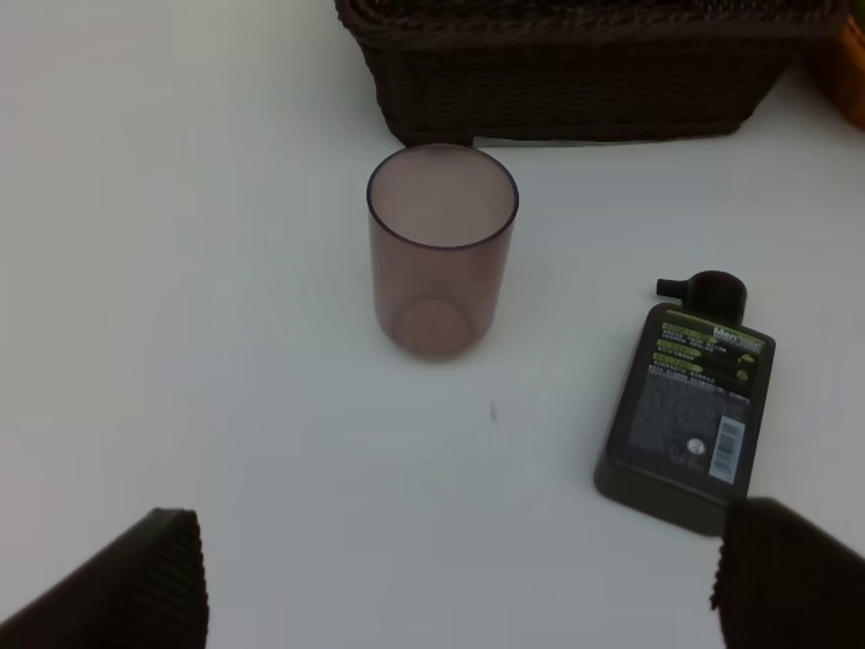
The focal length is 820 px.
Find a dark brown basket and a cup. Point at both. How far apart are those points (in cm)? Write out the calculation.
Dark brown basket: at (608, 70), depth ≈ 47.6 cm
Cup: at (442, 202), depth ≈ 41.3 cm
Offset across the image ≈ 12.8 cm
Depth offset = 47.6 − 41.3 = 6.3 cm
Distance = √(offset across the image² + depth offset²) = √(12.8² + 6.3²) = 14.3 cm
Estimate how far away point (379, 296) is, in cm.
41.6
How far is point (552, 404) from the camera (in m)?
0.426
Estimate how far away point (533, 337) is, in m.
0.450
